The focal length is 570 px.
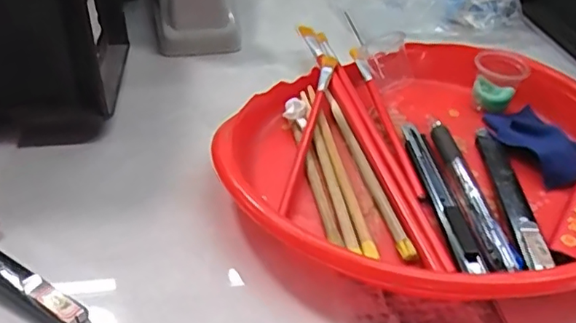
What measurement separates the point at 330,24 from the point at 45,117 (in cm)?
28.2

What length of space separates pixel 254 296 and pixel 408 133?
0.534 ft

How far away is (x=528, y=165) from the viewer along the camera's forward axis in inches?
14.22

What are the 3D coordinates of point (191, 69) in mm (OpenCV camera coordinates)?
(-81, -78, 482)

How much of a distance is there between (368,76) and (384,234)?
0.155 meters

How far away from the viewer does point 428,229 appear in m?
0.316

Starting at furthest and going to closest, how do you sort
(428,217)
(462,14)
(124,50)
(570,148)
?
(462,14)
(124,50)
(570,148)
(428,217)

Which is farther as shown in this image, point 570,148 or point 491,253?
point 570,148

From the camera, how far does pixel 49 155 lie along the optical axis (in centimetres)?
37.8

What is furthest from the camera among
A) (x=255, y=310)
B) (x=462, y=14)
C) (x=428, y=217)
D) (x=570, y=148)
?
(x=462, y=14)

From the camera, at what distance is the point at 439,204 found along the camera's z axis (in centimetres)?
32.4

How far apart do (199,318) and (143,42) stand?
309mm

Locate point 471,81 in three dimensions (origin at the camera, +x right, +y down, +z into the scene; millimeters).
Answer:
(136, -59, 426)

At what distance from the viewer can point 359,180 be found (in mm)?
351

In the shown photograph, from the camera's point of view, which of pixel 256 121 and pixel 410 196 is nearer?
pixel 410 196

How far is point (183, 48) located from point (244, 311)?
0.277 meters

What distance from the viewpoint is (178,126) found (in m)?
0.416

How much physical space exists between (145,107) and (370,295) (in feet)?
0.754

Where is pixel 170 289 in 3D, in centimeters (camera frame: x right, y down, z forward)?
(-5.9, 6.5, 28.7)

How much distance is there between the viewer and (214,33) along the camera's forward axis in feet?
1.587

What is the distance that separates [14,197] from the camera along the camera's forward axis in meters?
0.344

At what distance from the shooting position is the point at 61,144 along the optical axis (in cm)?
38.4

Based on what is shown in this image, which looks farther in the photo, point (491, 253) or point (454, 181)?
point (454, 181)
